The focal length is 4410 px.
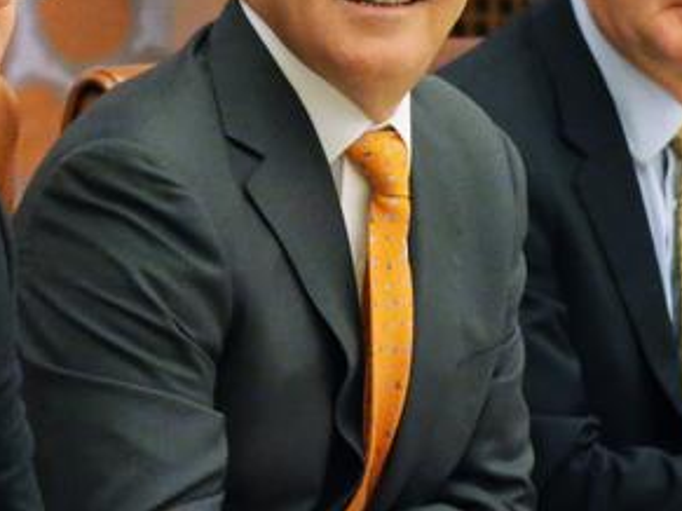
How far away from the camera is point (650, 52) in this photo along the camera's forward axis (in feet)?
17.3

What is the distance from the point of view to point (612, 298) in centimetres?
501

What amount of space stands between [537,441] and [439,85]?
0.40 m

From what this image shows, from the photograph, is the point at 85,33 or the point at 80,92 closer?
the point at 80,92

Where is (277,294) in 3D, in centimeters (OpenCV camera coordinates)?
(-6, 3, 397)

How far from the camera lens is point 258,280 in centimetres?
396

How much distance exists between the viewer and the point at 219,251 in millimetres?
3930

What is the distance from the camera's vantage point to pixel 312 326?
400 centimetres

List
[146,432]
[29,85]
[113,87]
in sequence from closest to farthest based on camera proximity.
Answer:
1. [146,432]
2. [113,87]
3. [29,85]

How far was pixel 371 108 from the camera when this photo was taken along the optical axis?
4.21 m

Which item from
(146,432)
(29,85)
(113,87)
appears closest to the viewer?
(146,432)

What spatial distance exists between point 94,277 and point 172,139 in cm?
20

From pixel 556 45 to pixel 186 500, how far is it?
1.66m

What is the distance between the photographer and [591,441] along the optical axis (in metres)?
4.74

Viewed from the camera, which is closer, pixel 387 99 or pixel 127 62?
pixel 387 99

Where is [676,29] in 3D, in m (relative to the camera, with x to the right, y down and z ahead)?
(0.40, -0.27, 5.30)

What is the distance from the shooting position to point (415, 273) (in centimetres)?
416

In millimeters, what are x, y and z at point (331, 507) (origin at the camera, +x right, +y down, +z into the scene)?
(-9, 231, 4047)

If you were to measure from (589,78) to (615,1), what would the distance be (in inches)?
6.3

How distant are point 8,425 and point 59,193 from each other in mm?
566

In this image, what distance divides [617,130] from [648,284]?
0.23m

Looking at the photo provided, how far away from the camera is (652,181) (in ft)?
17.2
